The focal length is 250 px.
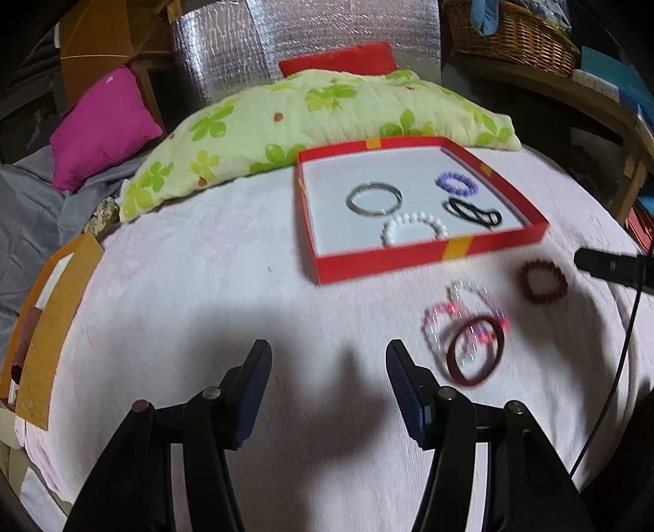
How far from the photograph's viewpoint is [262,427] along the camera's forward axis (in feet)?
0.474

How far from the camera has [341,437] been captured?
13.6 cm

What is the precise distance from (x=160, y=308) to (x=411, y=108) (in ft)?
1.605

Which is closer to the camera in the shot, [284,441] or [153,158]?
[284,441]

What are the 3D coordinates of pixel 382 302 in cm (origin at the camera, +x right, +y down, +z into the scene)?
(4.5, 1.7, 19.7)

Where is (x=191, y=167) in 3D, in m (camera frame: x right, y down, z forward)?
(-0.239, -0.202, 0.366)

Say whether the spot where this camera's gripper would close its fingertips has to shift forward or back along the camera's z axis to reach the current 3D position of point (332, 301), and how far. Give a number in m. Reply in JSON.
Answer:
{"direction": "forward", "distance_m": 0.074}

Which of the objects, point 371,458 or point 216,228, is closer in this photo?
point 371,458

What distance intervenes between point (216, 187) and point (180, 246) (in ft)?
0.548

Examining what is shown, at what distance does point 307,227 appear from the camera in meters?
0.225

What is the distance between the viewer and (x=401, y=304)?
193 mm

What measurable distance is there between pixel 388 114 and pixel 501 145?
28.1cm

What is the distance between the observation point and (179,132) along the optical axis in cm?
40.2

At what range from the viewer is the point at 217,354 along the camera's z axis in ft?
0.602

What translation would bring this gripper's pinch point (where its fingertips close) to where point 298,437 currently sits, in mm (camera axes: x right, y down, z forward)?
(-18, 66, 8)

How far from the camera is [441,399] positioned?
0.236ft

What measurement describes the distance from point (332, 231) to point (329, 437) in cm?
19.3

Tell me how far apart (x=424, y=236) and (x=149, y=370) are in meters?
0.293

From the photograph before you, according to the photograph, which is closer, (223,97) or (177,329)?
(177,329)

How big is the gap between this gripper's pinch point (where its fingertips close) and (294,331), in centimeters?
6.6

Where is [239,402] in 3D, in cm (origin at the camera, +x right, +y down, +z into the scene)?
(-2.9, 4.1, 7.3)

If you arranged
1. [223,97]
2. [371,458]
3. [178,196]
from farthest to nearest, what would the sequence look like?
[223,97], [178,196], [371,458]

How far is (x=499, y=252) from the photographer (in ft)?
0.694

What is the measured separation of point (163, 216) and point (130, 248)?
0.276 feet

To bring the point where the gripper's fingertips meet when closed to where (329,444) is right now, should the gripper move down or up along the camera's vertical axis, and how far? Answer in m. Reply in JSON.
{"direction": "down", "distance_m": 0.068}

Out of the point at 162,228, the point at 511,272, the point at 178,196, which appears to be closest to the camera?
the point at 511,272

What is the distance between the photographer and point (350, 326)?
0.187 meters
